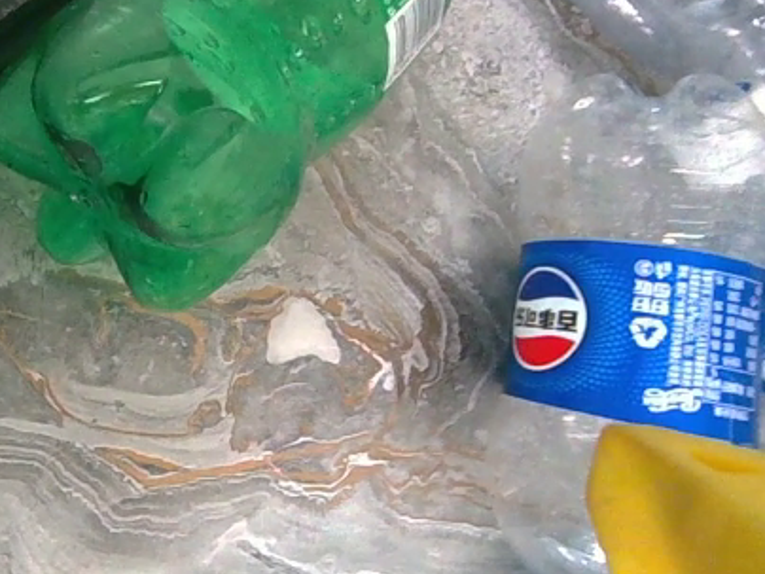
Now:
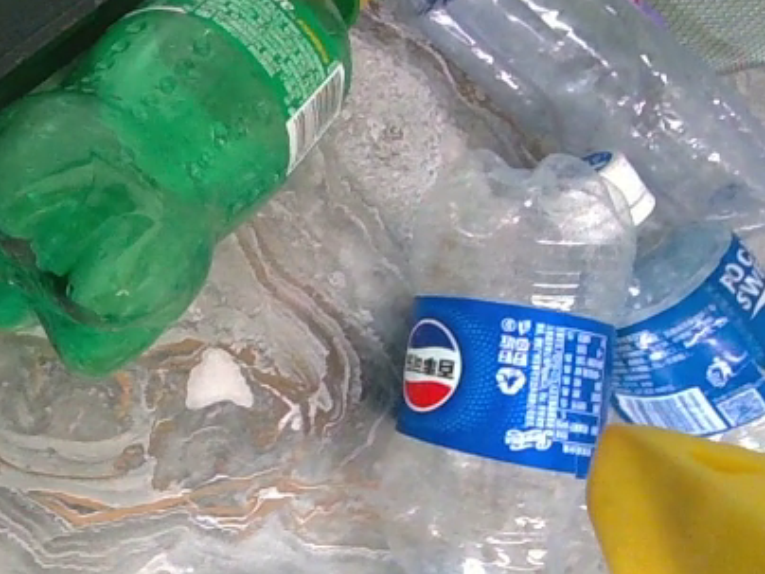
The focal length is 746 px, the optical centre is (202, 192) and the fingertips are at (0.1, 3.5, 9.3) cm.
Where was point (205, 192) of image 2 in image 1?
[296, 95]
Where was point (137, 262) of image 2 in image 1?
[220, 171]
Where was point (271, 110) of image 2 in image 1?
[370, 8]
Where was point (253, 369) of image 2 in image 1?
[340, 321]
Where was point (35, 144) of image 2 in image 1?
[103, 31]
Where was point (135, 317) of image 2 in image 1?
[217, 235]
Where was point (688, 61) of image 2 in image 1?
out of view
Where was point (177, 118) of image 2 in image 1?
[264, 9]
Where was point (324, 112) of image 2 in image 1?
[425, 22]
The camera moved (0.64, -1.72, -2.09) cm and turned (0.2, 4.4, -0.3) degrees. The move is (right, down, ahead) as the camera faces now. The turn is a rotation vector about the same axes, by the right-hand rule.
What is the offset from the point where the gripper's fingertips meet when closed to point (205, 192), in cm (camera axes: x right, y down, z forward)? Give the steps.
In image 1: (296, 95)
Lens distortion: small
Without the rotation = (296, 95) rotated by (-0.2, -4.4, 0.3) degrees = (239, 99)
Disparity in y = 99 - 192 = -93 px
Pixels from centre = 99 - 192 = -93 px
Depth = (focal length × move down - pixels from centre × move ahead) / disparity = (746 × (-1.72) - (-93) × (-2.09)) / (-93) = (-1283.12 - 194.37) / (-93) = -1477.49 / (-93) = 15.9 cm
Right of the camera = (x - centre x) × depth / focal length = (205 - 202) × 15.9 / 746 = 0.1 cm
Down from the camera = (y - centre y) × depth / focal length = (192 - 192) × 15.9 / 746 = 0.0 cm
Offset = (right, down, depth) - fingertips = (0.1, 0.0, 15.9) - (0.1, 3.5, 9.3) = (0.0, -3.5, 6.6) cm
Is that point where the fingertips would close? no
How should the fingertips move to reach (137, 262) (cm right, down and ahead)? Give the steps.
In image 1: (220, 171)
Lens distortion: small
Without the rotation = (220, 171) rotated by (-0.2, -4.4, 0.3) degrees = (163, 174)
Disparity in y = 174 - 262 = -88 px
Pixels from centre = 174 - 192 = -18 px
Depth = (focal length × move down - pixels from centre × move ahead) / disparity = (746 × (-1.72) - (-18) × (-2.09)) / (-88) = (-1283.12 - 37.62) / (-88) = -1320.74 / (-88) = 15.0 cm
Right of the camera = (x - centre x) × depth / focal length = (137 - 202) × 15.0 / 746 = -1.3 cm
Down from the camera = (y - centre y) × depth / focal length = (262 - 192) × 15.0 / 746 = 1.4 cm
Offset = (right, down, depth) - fingertips = (-1.3, 1.4, 15.0) - (0.1, 3.5, 9.3) = (-1.4, -2.1, 5.7) cm
Is that point where the fingertips would close? no
